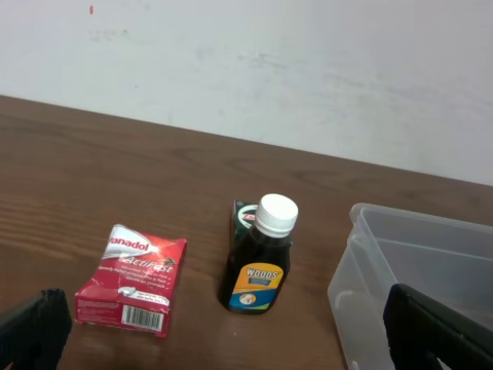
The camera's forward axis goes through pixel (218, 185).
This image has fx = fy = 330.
In the camera's frame, with x right, y down, z forward, what is the (x, y, z) position of the dark bottle in mm?
(30, 69, 266)
